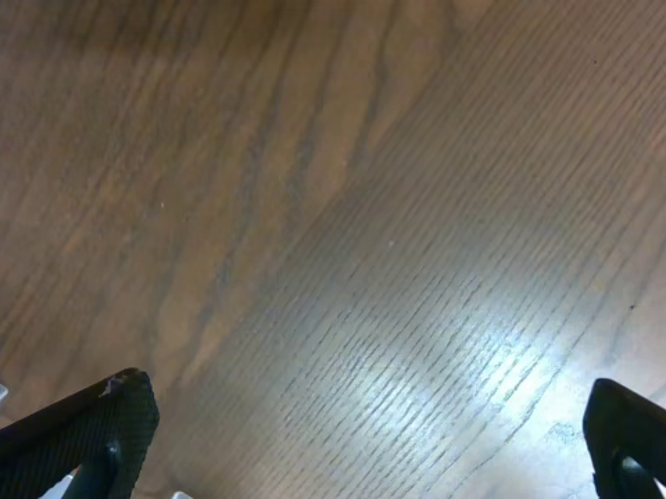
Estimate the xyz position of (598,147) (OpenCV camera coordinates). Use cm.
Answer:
(12.9, -5.0, 20.9)

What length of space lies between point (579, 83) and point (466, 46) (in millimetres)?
57

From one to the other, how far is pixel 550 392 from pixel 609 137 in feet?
0.459

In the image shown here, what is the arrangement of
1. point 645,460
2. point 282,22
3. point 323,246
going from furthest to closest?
1. point 323,246
2. point 282,22
3. point 645,460

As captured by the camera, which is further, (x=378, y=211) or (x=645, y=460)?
(x=378, y=211)

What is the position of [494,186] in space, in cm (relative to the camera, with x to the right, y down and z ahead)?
(7.9, -3.1, 21.4)

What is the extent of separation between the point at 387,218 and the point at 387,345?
6.8 centimetres

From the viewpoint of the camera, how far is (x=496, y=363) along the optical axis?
0.784ft

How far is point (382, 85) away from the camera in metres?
0.203

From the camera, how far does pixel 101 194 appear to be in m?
0.216

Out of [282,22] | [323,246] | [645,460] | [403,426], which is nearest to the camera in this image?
[645,460]

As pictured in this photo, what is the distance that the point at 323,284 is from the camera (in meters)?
0.227

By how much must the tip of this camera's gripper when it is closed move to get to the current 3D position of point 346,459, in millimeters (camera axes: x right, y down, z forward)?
(1, 84, 159)

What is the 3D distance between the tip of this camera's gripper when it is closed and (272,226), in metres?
0.138

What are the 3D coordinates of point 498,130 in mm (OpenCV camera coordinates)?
(79, -56, 207)

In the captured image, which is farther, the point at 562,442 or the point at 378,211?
the point at 562,442

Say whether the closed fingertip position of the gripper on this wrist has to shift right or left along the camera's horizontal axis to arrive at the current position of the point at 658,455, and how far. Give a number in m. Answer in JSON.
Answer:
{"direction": "right", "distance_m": 0.046}

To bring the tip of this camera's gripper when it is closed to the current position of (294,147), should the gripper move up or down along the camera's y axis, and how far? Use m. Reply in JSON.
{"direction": "up", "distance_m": 0.082}

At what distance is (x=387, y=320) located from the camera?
0.762 feet

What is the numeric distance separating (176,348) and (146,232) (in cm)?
6.2

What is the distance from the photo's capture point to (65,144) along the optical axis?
211mm

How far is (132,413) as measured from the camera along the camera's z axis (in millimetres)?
91

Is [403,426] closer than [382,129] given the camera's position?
No

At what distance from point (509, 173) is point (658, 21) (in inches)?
3.73

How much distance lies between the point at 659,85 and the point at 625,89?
0.017 metres

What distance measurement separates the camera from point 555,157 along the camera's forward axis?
0.690 feet

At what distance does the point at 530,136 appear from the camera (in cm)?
20.8
